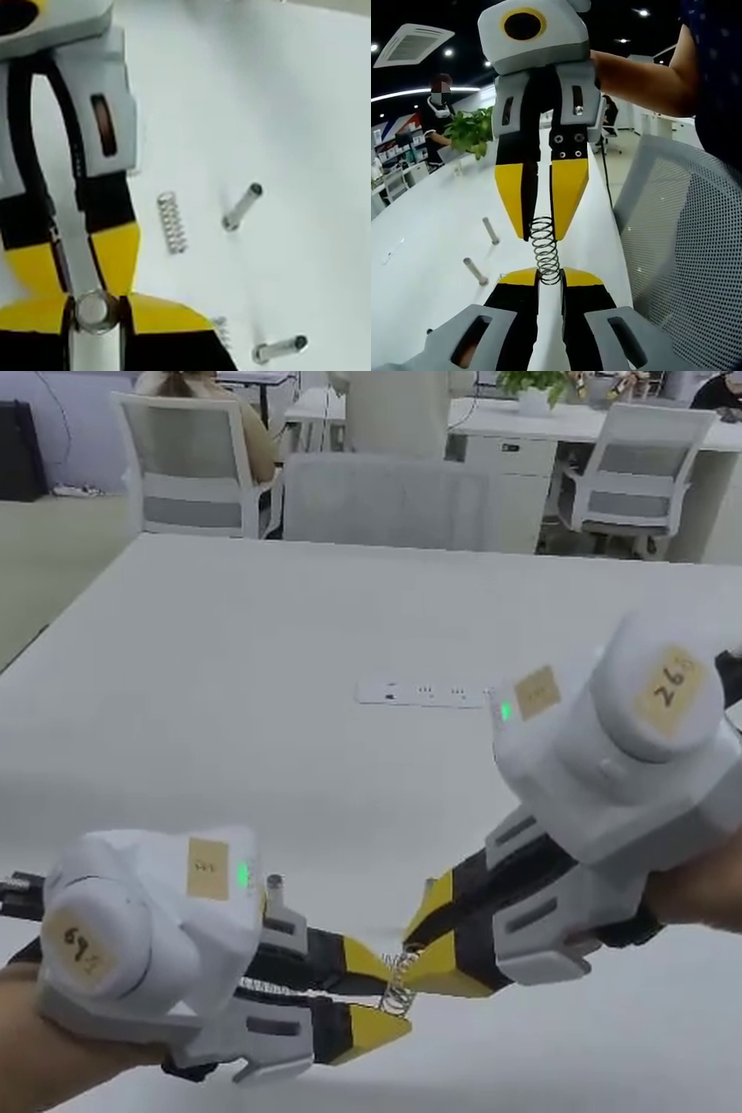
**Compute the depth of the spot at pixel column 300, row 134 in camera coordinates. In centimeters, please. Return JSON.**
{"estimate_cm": 40}

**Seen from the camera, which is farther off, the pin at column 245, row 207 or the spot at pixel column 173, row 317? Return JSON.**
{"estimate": "pin at column 245, row 207"}

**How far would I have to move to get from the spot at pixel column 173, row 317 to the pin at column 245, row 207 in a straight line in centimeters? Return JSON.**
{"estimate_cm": 19}

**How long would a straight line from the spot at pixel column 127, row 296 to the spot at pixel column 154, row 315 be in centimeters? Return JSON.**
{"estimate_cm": 2}

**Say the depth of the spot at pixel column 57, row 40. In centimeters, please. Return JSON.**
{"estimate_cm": 13}

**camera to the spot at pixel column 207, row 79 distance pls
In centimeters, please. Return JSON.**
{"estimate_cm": 42}

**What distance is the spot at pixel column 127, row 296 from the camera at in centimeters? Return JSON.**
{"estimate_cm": 12}

